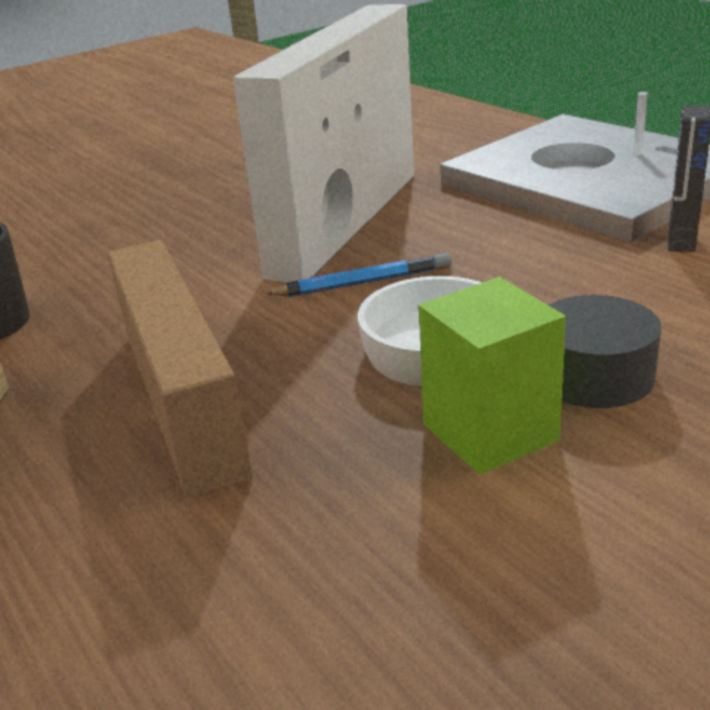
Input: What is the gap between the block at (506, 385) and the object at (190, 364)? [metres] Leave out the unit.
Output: 0.07
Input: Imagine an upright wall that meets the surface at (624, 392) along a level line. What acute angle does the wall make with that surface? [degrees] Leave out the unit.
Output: 0
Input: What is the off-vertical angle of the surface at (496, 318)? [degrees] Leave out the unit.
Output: 90
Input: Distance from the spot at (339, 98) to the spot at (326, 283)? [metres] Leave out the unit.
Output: 0.09
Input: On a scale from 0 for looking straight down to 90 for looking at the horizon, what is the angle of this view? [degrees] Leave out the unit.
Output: 59
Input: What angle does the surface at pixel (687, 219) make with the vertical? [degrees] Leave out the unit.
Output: 0
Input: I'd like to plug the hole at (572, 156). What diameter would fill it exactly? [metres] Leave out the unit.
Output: 0.05
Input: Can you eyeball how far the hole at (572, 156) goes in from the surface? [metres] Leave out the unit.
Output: 0.01
